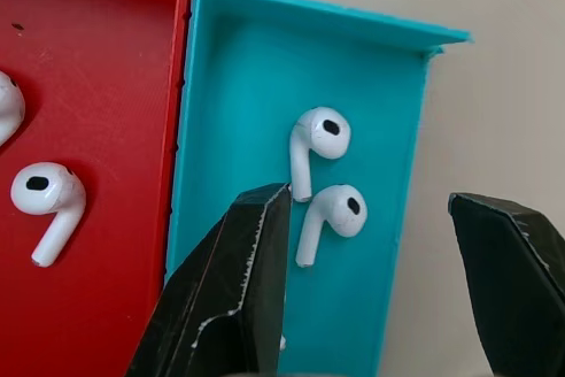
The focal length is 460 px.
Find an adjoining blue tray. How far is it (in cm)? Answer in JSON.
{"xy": [271, 58], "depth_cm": 14.0}
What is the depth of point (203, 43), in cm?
12.1
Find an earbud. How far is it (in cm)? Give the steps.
Position in the image: (46, 187)
Edges: (38, 163), (65, 245)
Apparent size = √((65 - 38)² + (245 - 163)²) = 86 px
Real size ≈ 2.5 cm
Distance from the camera = focal length · real size / apparent size = 460 · 2.5 / 86 = 13.4 cm
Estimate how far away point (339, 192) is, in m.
0.144
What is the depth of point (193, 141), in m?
0.128
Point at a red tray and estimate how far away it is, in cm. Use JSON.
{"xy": [87, 32], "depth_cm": 13.0}
